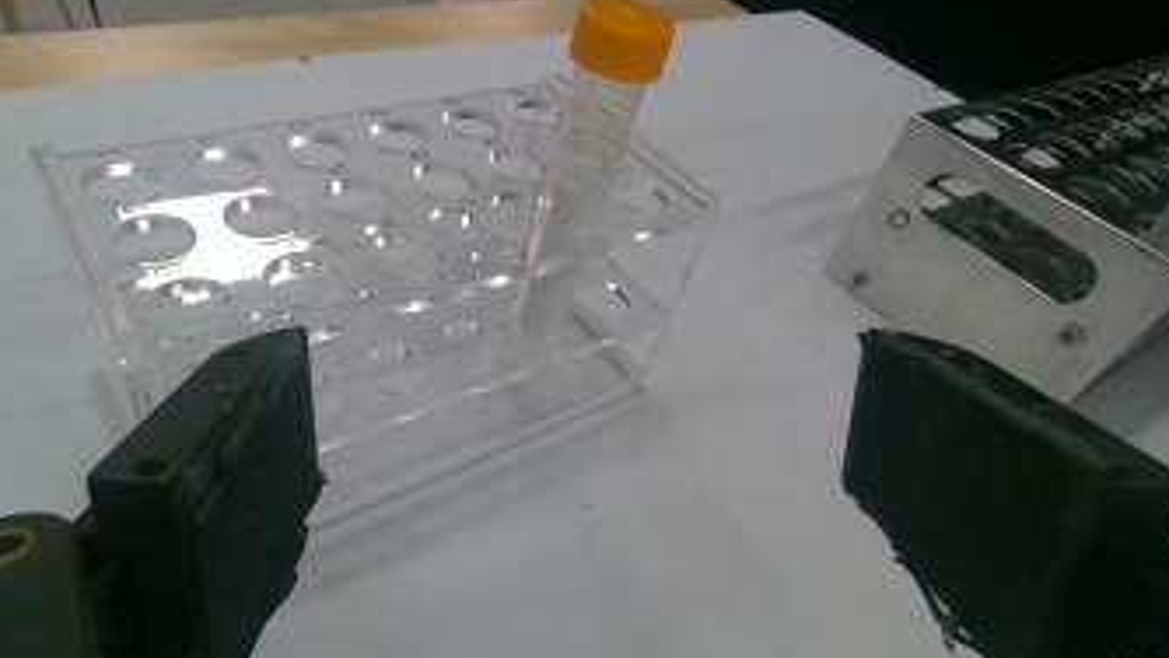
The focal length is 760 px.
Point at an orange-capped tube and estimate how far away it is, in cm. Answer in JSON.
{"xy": [624, 29], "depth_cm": 15.5}
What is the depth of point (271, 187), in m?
0.183
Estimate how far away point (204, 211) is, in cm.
17.2
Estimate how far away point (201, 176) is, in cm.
18.3
